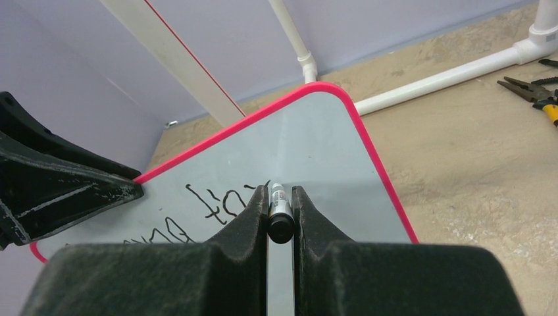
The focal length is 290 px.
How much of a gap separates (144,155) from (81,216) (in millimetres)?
690

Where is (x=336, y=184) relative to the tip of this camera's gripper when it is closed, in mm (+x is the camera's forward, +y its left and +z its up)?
(79, -43, 8)

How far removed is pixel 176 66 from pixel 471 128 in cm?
40.5

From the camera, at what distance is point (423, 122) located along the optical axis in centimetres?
45.6

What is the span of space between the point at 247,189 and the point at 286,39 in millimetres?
492

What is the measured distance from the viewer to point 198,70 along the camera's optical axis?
0.761ft

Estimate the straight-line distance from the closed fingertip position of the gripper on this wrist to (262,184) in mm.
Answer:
84

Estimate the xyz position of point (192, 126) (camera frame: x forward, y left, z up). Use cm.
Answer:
(82.9, 26.7, 10.4)

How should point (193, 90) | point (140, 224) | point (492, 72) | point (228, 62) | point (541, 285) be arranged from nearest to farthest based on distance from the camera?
point (193, 90), point (140, 224), point (541, 285), point (492, 72), point (228, 62)

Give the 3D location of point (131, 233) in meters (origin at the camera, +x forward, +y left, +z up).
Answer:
(0.272, 0.147, -0.069)

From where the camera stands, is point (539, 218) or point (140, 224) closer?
point (140, 224)

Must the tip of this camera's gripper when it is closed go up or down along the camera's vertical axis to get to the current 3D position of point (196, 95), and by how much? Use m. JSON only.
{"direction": "up", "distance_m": 0.083}

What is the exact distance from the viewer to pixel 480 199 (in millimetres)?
356

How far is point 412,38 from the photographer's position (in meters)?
0.59

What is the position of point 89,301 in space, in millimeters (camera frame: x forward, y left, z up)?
(31, 21, -15)

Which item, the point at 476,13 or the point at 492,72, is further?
the point at 476,13

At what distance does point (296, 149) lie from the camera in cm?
21.5

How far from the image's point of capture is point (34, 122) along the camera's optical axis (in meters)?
0.22

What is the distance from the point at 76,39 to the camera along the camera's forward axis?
700mm

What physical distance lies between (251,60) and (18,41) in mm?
517

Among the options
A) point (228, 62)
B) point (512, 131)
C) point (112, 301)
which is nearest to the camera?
point (112, 301)

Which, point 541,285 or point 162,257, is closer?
point 162,257

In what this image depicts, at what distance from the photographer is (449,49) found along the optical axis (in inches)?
20.20

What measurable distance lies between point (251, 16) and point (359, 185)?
0.51 meters

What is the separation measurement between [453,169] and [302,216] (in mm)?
370

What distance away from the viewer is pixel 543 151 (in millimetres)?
351

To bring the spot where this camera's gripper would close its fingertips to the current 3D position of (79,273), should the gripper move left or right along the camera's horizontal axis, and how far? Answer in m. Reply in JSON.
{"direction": "left", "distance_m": 0.022}
